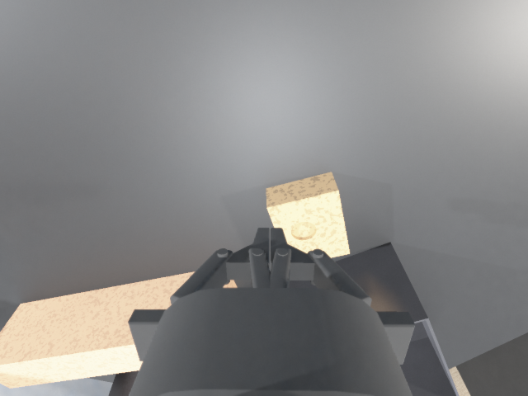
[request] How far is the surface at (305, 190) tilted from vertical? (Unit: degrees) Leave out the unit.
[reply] 0
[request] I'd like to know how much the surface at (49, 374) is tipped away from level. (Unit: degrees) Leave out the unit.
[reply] 0
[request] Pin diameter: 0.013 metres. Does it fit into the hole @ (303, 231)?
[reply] Yes
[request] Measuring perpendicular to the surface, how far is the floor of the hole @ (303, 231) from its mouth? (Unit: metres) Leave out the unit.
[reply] 0.003
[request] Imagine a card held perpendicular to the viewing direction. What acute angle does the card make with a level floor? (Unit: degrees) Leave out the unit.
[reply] 37
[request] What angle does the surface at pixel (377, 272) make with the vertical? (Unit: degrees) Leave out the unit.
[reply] 0
